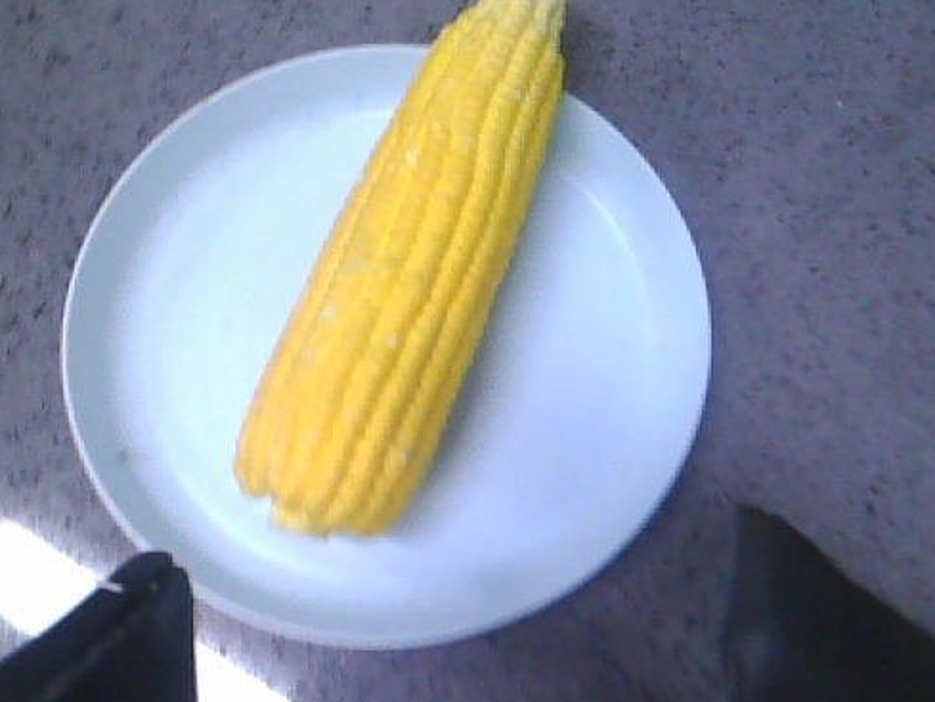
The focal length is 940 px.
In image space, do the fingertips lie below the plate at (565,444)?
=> Yes.
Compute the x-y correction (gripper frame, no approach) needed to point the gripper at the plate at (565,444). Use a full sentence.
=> In the end effector's frame, pointing the fingers straight at the plate at (565,444) calls for a shift of 3.0 cm right and 5.0 cm down.
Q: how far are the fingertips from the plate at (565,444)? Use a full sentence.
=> The separation between the fingertips and the plate measures 16.3 cm.
